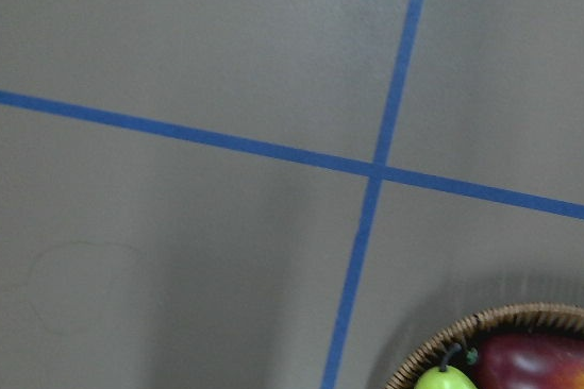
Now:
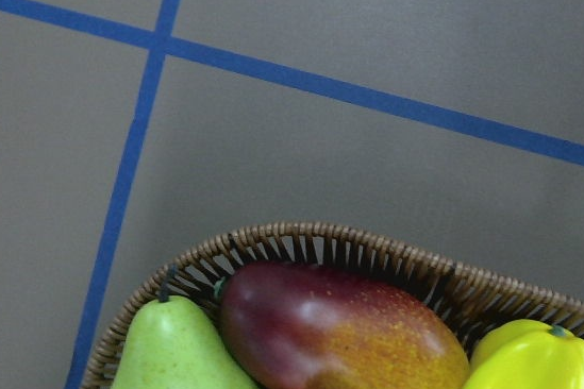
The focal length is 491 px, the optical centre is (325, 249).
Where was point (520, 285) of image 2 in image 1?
out of view
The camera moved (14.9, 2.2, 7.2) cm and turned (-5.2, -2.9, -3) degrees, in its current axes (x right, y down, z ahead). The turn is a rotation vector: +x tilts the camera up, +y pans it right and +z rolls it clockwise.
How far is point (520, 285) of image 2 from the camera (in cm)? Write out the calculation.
Same point in image 1: out of view, so can't triangulate
Estimated depth ≈ 21.9 cm
